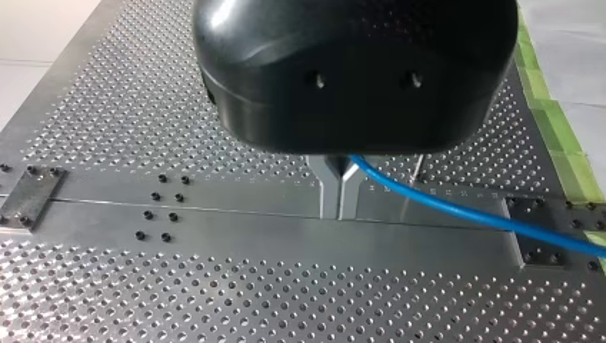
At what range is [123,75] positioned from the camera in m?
0.72

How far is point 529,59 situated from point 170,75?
0.63 metres

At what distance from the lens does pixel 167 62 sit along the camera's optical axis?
2.450 ft

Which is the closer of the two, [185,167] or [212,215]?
[212,215]

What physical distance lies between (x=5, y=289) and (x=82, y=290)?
0.08m

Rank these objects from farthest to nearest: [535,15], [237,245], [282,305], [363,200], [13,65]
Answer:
1. [13,65]
2. [535,15]
3. [363,200]
4. [237,245]
5. [282,305]

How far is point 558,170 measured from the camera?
603mm

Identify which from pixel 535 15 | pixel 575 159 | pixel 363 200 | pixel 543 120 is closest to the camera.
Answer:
pixel 363 200

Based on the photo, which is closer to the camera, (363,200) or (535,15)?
(363,200)

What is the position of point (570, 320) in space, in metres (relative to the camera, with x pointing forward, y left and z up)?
(0.461, -0.279, -0.144)

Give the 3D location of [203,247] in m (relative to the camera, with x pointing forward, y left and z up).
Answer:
(0.507, 0.122, -0.074)

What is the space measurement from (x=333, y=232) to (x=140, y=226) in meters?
0.23

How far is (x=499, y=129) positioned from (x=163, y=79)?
537 millimetres

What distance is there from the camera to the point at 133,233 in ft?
1.70

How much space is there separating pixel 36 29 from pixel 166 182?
62.44 inches

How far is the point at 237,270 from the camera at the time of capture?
1.604 feet

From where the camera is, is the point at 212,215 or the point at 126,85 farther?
the point at 126,85

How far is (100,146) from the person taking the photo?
2.009 feet

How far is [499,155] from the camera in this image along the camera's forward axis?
0.62 metres

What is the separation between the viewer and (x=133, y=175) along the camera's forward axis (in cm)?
57.9

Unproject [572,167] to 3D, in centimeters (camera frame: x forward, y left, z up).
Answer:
(60.8, -36.8, 2.4)

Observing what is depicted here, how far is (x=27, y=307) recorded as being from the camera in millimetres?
454

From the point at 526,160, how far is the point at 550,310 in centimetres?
22.9
